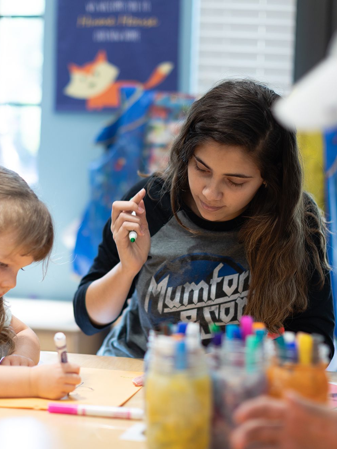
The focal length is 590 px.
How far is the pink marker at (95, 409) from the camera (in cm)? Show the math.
Edges: (48, 407), (143, 414)
Physical span parallel to the image plane ~ 15.4 cm
Span in the image = sqrt((143 - 48)**2 + (414 - 407)**2) = 95 px
Distance from the camera = focal length * physical span / span in the image = 590 * 15.4 / 95 = 95.6 cm
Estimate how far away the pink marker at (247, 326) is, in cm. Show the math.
Edges: (246, 314), (246, 339)
Physical span parallel to the image plane ~ 3.2 cm
Span in the image = 339 - 314 = 25 px
Distance from the camera = focal length * physical span / span in the image = 590 * 3.2 / 25 = 75.5 cm
